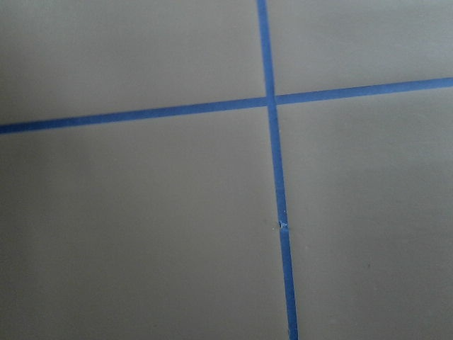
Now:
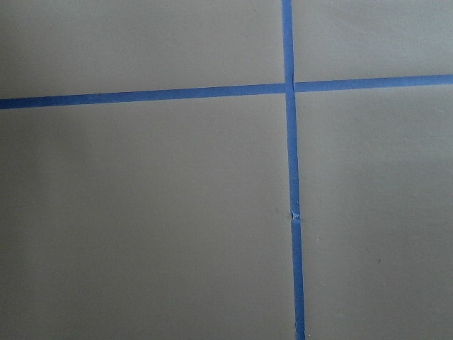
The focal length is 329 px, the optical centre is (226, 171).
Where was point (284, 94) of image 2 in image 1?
[265, 107]
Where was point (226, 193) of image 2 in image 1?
[214, 205]
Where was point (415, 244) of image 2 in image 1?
[403, 248]
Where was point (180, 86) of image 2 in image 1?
[166, 104]
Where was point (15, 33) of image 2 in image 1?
[8, 63]
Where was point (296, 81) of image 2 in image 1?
[276, 94]
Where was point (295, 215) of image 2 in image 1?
[283, 224]
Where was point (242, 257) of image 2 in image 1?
[233, 267]
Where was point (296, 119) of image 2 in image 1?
[279, 131]
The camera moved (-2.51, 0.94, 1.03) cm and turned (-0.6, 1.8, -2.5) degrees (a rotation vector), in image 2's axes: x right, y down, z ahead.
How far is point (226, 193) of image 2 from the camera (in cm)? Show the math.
Same point in image 1: (214, 205)
Lens distortion: small
Corrected for the turn = (214, 205) rotated by (0.6, -1.8, 2.5) degrees = (202, 201)
Disparity in x = 202 - 226 = -24 px
Pixels from centre = 202 - 226 = -24 px
Depth = (focal length × move right - pixels from centre × move ahead) / disparity = (329 × (-2.51) - (-24) × 1.03) / (-24) = (-825.79 - (-24.72)) / (-24) = -801.07 / (-24) = 33.4 cm
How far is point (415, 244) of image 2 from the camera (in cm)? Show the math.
Same point in image 1: (403, 248)
Lens distortion: small
Corrected for the turn = (403, 248) rotated by (0.6, -1.8, 2.5) degrees = (386, 250)
Disparity in x = 386 - 415 = -29 px
Pixels from centre = 386 - 226 = 160 px
Depth = (focal length × move right - pixels from centre × move ahead) / disparity = (329 × (-2.51) - 160 × 1.03) / (-29) = (-825.79 - 164.8) / (-29) = -990.59 / (-29) = 34.2 cm
